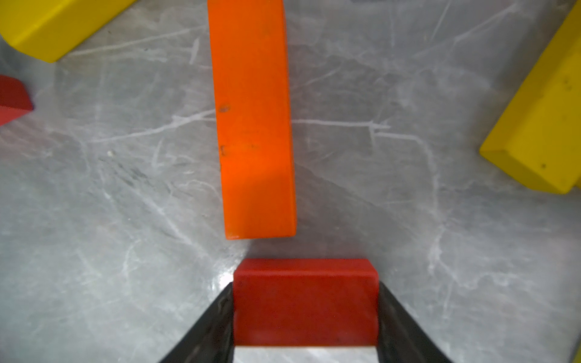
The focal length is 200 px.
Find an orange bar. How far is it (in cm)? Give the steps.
Pixel: (254, 119)
Edge pixels: (216, 120), (290, 116)
Size in pixels = √((290 − 216)² + (120 − 116)²) = 74 px
Actual size ≈ 2.9 cm
Distance = focal length × actual size ÷ size in pixels = 200 × 2.9 ÷ 74 = 7.8 cm
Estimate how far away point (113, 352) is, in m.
0.103
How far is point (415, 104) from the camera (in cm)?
9.2
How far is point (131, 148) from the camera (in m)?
0.096
